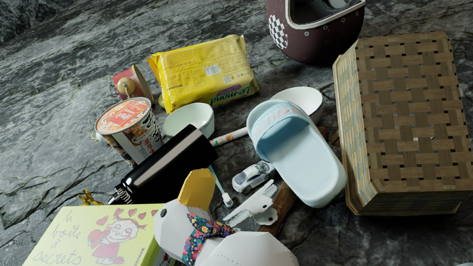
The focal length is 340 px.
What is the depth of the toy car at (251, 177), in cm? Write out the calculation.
Edge pixels: (233, 188), (272, 165)
True size across the line of sight: about 8.1 cm
Size in pixels = sqrt((272 - 233)^2 + (188 - 165)^2) = 45 px
Depth = focal length * true size / size in pixels = 340 * 8.1 / 45 = 61.2 cm
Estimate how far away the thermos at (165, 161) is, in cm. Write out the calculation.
Edge pixels: (108, 204), (200, 131)
True size across the line of sight: about 21.5 cm
Size in pixels = sqrt((200 - 108)^2 + (204 - 131)^2) = 117 px
Depth = focal length * true size / size in pixels = 340 * 21.5 / 117 = 62.5 cm
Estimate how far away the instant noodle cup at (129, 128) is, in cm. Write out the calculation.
Edge pixels: (113, 105), (152, 153)
True size across the line of sight: about 13.3 cm
Size in pixels = sqrt((152 - 113)^2 + (153 - 105)^2) = 62 px
Depth = focal length * true size / size in pixels = 340 * 13.3 / 62 = 72.9 cm
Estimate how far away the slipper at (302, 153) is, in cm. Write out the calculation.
Edge pixels: (255, 107), (339, 194)
True size across the line of sight: about 19.2 cm
Size in pixels = sqrt((339 - 255)^2 + (194 - 107)^2) = 121 px
Depth = focal length * true size / size in pixels = 340 * 19.2 / 121 = 54.0 cm
